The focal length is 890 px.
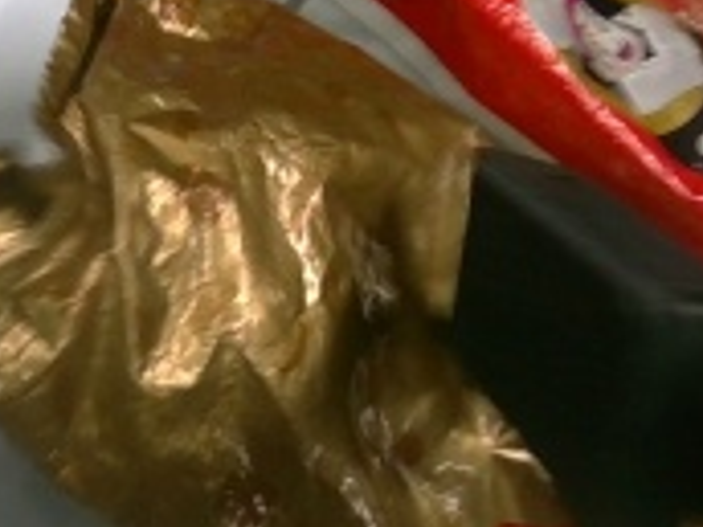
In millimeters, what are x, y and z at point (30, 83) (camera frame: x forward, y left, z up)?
(125, 47, 27)

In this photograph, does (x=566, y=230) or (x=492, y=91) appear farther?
(x=492, y=91)

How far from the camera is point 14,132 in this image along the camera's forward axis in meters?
0.120

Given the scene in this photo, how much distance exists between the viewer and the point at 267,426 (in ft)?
0.259

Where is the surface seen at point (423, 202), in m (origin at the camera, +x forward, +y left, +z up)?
(0.093, -0.007, 0.006)

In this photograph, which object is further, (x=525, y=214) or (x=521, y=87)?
(x=521, y=87)

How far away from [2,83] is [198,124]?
53 millimetres

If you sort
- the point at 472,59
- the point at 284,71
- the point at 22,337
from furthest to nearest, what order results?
the point at 472,59 → the point at 284,71 → the point at 22,337

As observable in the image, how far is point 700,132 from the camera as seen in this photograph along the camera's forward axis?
0.492 ft

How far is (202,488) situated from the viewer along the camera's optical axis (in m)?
0.077

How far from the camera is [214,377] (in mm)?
77

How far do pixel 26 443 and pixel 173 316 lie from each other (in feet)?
0.055

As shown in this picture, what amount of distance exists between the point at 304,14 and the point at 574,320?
0.273ft

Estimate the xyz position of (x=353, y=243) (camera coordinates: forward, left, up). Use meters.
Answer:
(0.088, 0.000, 0.002)

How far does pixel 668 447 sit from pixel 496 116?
2.84 inches

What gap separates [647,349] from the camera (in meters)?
0.076

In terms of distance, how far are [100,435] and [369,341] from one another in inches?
1.10

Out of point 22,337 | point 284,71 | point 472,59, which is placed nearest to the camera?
point 22,337

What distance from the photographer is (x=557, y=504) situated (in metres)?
0.095

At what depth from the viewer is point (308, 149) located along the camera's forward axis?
0.088 meters

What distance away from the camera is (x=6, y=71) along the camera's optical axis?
12.4 centimetres

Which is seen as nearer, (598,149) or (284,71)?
(284,71)
